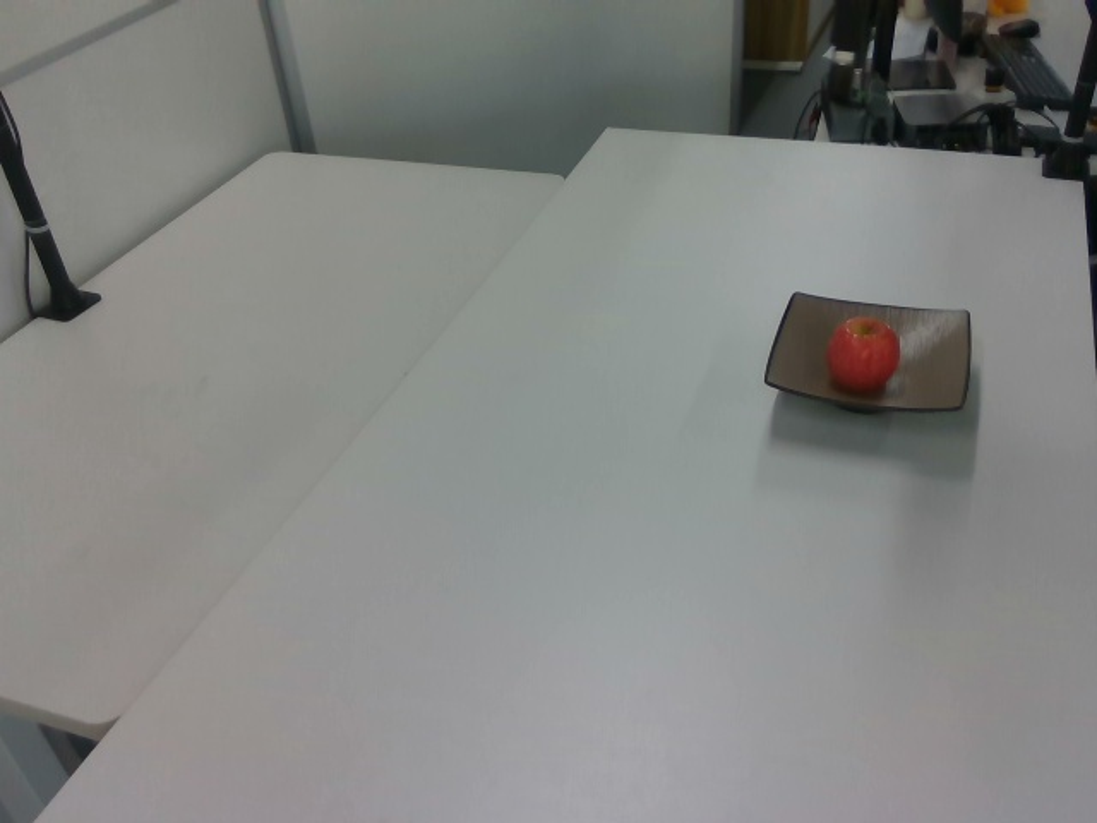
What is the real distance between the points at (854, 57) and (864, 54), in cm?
9.4
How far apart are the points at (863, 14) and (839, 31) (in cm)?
2.4
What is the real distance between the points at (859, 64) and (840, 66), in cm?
10.2
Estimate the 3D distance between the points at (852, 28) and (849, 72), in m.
0.10
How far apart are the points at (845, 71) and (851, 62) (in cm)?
0.8
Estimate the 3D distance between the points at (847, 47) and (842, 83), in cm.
3.3
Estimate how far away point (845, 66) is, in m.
0.93
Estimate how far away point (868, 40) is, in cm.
100.7
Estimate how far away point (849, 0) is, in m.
0.89
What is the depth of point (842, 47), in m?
0.92
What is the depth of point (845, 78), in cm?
93.7
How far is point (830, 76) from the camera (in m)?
0.95
